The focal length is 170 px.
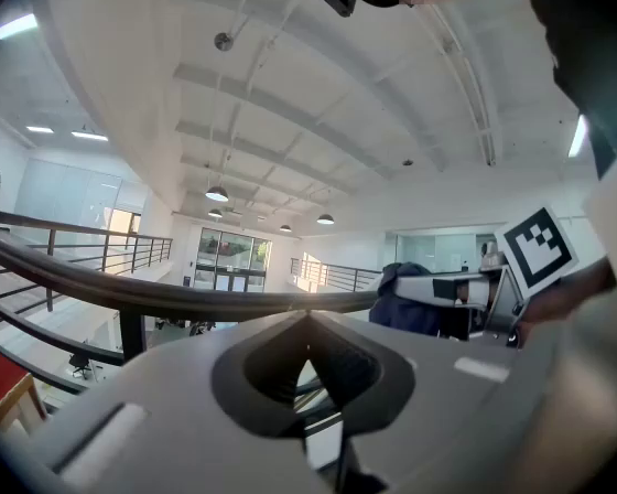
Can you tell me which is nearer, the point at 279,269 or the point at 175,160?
the point at 175,160

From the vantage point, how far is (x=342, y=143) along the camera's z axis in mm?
3127

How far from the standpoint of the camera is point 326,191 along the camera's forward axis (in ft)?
18.270

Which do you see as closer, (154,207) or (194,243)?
(154,207)

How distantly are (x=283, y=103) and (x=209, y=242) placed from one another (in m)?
5.573

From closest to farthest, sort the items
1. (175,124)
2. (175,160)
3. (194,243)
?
(175,124)
(175,160)
(194,243)

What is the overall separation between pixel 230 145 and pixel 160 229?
3.817 metres

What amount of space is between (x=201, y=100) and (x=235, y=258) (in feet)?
17.782

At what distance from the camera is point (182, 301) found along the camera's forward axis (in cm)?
32.3

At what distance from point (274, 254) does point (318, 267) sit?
189.8 cm

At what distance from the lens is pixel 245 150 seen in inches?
137.40

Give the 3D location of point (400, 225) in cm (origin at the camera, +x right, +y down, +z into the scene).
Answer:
(236.0, -52.8, 396.5)

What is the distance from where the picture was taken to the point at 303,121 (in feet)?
8.694

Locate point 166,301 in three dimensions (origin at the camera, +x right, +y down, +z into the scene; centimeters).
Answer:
(-31.5, 12.7, 30.5)

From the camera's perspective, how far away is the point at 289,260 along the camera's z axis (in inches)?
278.93

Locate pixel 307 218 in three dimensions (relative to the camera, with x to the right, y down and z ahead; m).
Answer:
(-0.024, -1.185, 6.990)

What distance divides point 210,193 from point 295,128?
7.220ft

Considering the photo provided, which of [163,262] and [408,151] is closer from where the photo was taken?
[408,151]

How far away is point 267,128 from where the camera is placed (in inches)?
119.56

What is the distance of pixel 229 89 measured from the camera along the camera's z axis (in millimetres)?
1932

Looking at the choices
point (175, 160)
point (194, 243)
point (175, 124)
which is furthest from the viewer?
point (194, 243)

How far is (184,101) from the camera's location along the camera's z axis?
2132 mm

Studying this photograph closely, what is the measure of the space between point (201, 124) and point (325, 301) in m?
4.391
